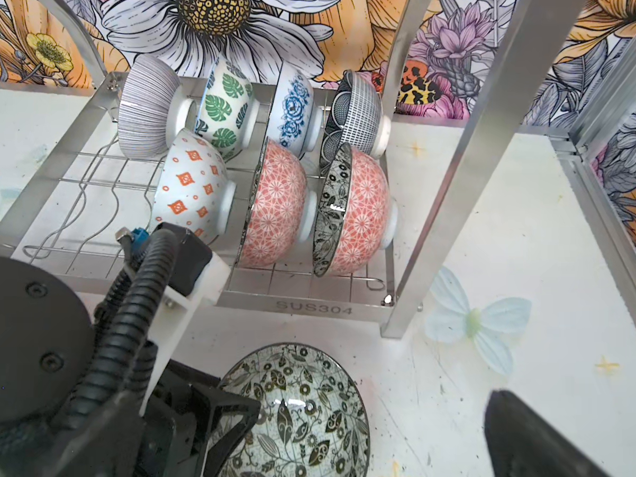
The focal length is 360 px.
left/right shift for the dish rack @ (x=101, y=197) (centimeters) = 25 to the left
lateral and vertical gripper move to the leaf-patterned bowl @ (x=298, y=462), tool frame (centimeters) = 1 to the left, then 20 down
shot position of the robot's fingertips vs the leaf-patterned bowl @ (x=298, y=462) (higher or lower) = higher
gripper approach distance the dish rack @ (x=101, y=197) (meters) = 0.34
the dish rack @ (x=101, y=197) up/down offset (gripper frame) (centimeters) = 10 down
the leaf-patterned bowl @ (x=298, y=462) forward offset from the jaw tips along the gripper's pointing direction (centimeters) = 10
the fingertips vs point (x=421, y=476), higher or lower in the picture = higher
